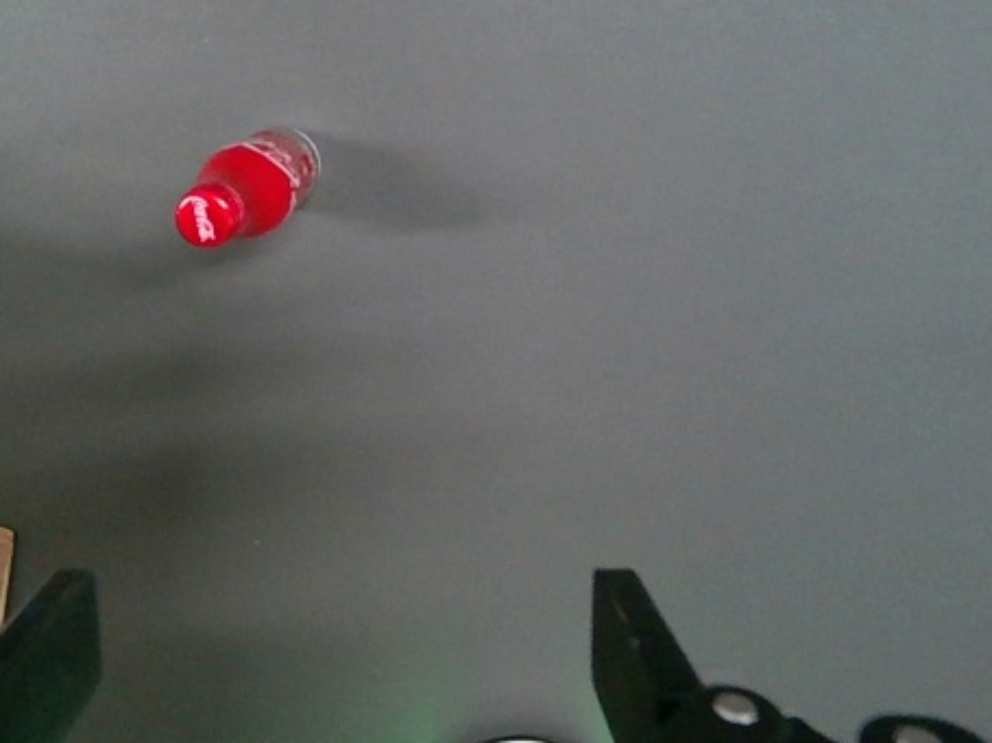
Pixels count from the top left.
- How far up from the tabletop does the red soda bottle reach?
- about 7.5 inches
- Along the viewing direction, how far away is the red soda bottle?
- about 16.2 inches
